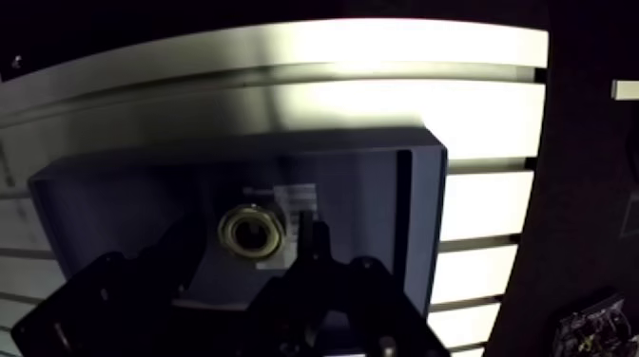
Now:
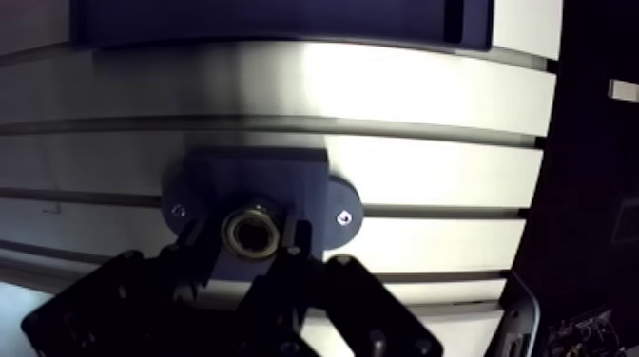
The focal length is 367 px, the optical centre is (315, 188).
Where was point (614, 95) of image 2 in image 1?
[618, 95]
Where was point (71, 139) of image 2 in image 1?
out of view
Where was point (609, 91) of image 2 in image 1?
[612, 92]
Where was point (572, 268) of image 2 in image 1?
[582, 264]
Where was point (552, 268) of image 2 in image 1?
[562, 266]
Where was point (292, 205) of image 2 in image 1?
moved
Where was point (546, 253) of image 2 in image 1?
[554, 255]
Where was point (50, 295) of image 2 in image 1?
out of view
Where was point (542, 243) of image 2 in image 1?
[550, 246]
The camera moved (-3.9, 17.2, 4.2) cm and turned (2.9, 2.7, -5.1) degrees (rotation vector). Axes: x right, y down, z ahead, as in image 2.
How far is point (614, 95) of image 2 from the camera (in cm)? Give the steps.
Match in image 1: (618, 95)
Lens distortion: too large to triangulate
Depth ~ 107.7 cm
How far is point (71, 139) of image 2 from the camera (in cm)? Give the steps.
Match in image 1: out of view, so can't triangulate
Depth ~ 19.4 cm
